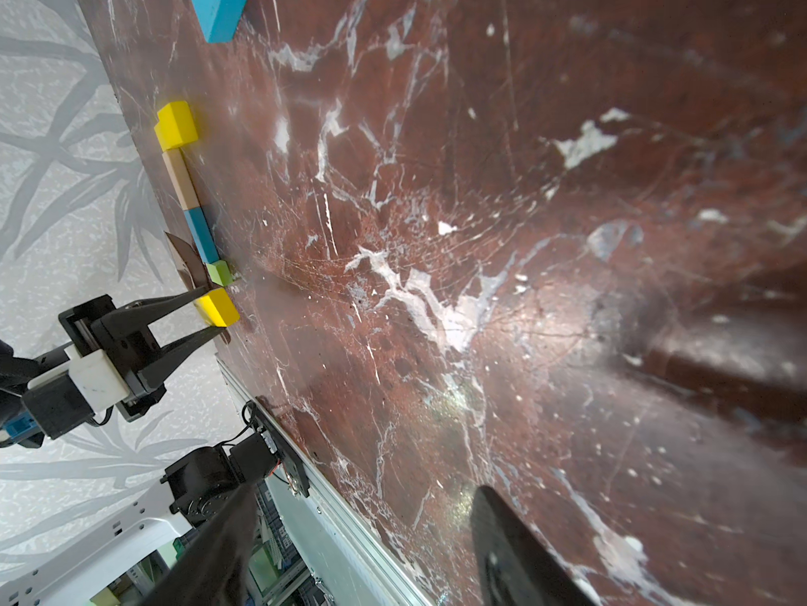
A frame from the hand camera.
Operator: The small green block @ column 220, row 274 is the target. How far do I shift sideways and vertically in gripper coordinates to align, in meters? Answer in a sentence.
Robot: In the gripper frame, pointing the fingers straight at the small green block @ column 220, row 274 calls for a shift of 0.167 m to the left and 0.059 m down.
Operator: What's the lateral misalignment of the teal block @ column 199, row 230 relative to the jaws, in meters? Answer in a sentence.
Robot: Laterally, the teal block @ column 199, row 230 lies away from the gripper tips by 0.191 m to the left.
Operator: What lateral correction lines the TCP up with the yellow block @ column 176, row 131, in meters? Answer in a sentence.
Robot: The sideways correction needed to align the end effector with the yellow block @ column 176, row 131 is 0.167 m to the left.
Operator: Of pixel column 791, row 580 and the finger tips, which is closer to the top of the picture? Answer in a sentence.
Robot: The finger tips are nearer the top of the picture than pixel column 791, row 580.
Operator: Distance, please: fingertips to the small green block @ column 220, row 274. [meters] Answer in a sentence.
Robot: Distance from the claw tips to the small green block @ column 220, row 274 is estimated at 0.350 m.
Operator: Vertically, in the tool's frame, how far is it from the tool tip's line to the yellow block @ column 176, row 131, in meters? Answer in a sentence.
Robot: The gripper's vertical error to the yellow block @ column 176, row 131, expressed in its own frame, is 0.081 m up.
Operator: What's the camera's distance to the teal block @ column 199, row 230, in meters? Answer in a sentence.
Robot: The distance between the lens and the teal block @ column 199, row 230 is 0.394 m.
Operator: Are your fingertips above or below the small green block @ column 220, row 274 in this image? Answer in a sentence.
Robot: The fingertips appear below the small green block @ column 220, row 274 in the image.
